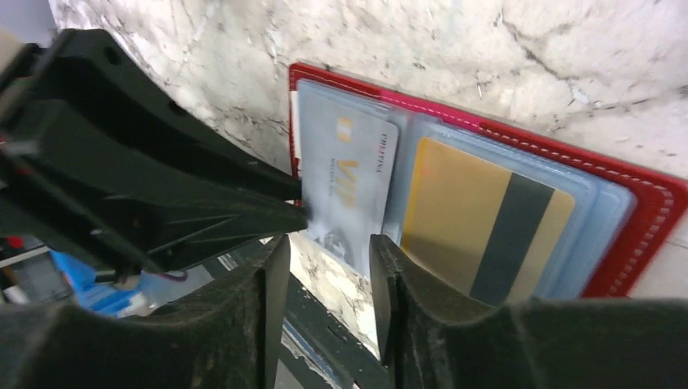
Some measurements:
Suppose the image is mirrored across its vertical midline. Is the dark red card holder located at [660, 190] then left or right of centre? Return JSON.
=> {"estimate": "left"}
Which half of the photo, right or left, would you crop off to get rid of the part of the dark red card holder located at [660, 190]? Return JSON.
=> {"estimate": "right"}
